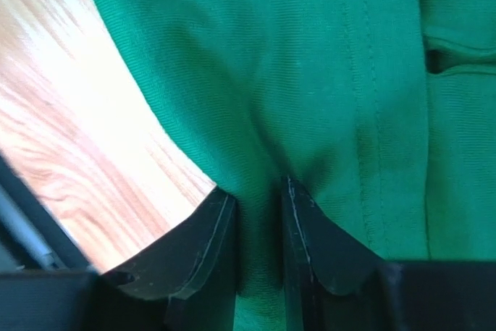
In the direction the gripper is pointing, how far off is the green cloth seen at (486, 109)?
0.7 centimeters
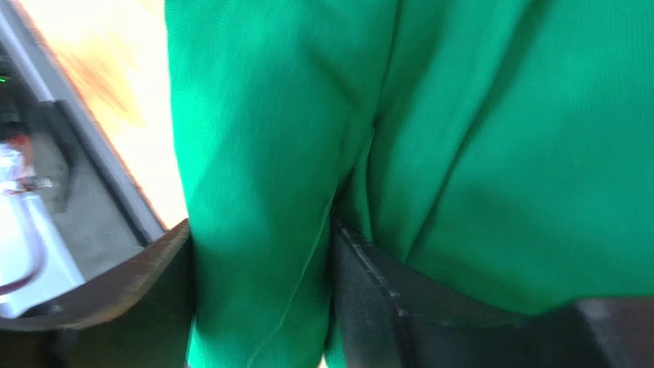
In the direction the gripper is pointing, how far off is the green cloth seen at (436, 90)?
1.3 centimeters
